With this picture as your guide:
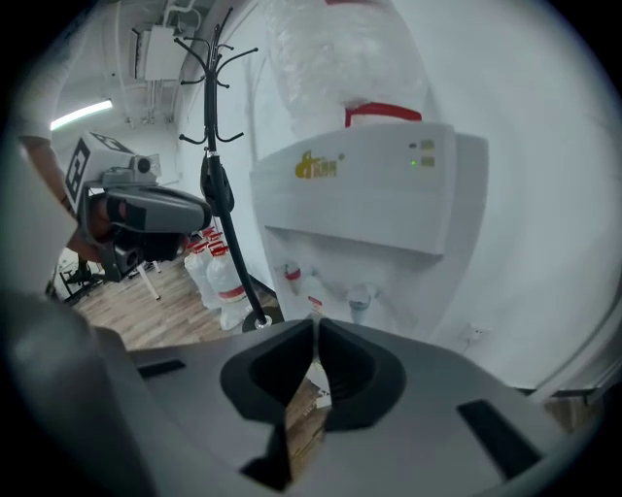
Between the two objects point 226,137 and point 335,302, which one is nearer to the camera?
point 335,302

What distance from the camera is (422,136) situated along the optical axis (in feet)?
0.258

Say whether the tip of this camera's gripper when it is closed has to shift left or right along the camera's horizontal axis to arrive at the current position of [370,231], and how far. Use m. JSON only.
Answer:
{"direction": "right", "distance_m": 0.062}

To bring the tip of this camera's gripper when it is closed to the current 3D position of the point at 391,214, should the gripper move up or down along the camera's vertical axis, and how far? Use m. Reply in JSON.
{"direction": "up", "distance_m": 0.081}

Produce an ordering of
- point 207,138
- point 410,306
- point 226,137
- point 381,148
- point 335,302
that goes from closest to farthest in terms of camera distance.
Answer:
point 381,148 < point 410,306 < point 335,302 < point 207,138 < point 226,137

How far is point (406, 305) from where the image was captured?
15.8cm

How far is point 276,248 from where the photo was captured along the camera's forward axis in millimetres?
268

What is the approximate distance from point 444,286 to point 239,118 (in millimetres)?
1088

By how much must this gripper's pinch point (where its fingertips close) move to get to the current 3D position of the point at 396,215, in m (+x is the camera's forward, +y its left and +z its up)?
(0.009, -0.077, 0.079)

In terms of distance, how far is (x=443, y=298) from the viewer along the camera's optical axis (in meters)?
0.118

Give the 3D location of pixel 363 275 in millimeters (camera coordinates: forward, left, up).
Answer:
(192, -68, -40)

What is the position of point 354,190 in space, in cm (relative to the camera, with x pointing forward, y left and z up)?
(13.0, -3.8, 5.2)

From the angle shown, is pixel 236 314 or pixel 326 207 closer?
pixel 326 207

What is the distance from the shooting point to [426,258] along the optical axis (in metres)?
0.123

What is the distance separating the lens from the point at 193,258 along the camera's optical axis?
0.851 metres

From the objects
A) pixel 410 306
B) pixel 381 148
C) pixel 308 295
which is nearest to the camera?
pixel 381 148

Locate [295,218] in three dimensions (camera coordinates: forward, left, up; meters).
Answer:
(0.194, 0.025, 0.037)

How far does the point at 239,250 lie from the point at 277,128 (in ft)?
1.870

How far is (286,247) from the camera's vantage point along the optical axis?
0.263 metres

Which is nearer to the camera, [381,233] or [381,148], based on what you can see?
[381,148]

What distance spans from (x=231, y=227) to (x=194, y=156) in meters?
1.723

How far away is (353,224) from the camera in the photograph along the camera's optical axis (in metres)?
0.145

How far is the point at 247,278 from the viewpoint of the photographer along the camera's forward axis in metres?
0.696

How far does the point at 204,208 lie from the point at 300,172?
4.26 inches

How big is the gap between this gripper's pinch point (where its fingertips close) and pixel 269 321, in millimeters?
882

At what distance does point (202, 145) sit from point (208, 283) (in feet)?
4.540

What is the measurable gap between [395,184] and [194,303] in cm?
154.7
